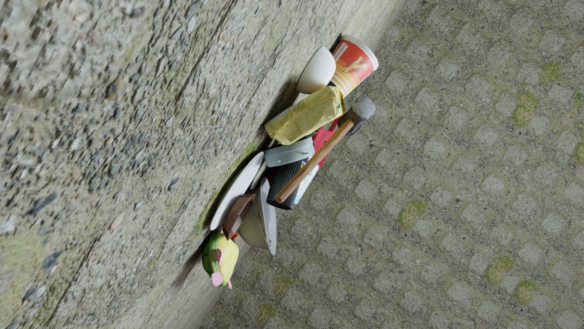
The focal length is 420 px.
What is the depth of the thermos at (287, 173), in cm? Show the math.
Opposite edges: (314, 132), (268, 203)
Actual size parallel to the image plane ≈ 22.8 cm
Size in the image = √((314 - 268)² + (203 - 132)²) = 85 px
Distance = focal length · actual size / size in the image = 420 · 22.8 / 85 = 112.7 cm
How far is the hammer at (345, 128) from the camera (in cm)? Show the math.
Opposite edges: (371, 100), (274, 198)
Actual size parallel to the image plane ≈ 30.6 cm
Size in the image = √((371 - 274)² + (198 - 100)²) = 138 px
Distance = focal length · actual size / size in the image = 420 · 30.6 / 138 = 93.1 cm
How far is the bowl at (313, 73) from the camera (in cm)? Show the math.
Opposite edges: (327, 49), (300, 92)
Actual size parallel to the image plane ≈ 11.5 cm
Size in the image = √((327 - 300)² + (92 - 49)²) = 51 px
Distance = focal length · actual size / size in the image = 420 · 11.5 / 51 = 94.7 cm
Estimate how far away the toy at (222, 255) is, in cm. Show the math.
Opposite edges: (224, 234), (213, 285)
Actual size parallel to the image plane ≈ 13.4 cm
Size in the image = √((224 - 213)² + (285 - 234)²) = 52 px
Distance = focal length · actual size / size in the image = 420 · 13.4 / 52 = 108.2 cm
